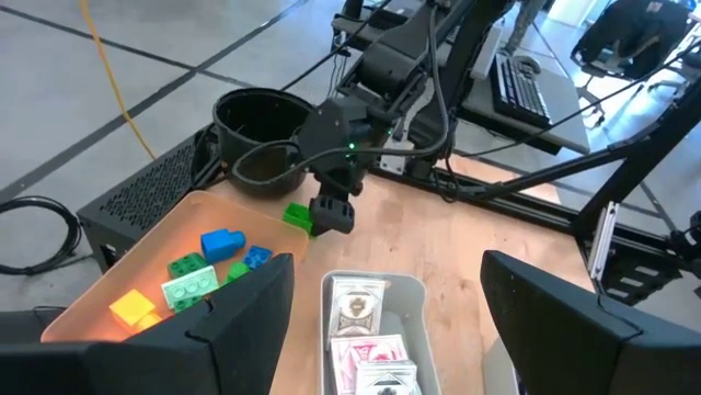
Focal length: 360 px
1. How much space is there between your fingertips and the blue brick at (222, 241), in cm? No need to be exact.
My estimate: 43 cm.
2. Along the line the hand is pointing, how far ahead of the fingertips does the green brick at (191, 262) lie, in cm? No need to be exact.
It's 32 cm.
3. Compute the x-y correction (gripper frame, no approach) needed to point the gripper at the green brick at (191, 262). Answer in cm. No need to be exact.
It's 23 cm left and 18 cm down.
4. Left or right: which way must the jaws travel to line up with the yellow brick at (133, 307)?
Should be left.
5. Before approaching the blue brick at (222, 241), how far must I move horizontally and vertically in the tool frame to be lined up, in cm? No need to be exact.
Go 19 cm left and 17 cm down.
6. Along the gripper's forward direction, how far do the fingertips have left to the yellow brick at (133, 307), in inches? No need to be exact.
9 in or so.
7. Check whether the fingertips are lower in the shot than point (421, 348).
No.
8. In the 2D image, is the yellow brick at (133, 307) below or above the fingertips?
The yellow brick at (133, 307) appears below the fingertips in the 2D image.
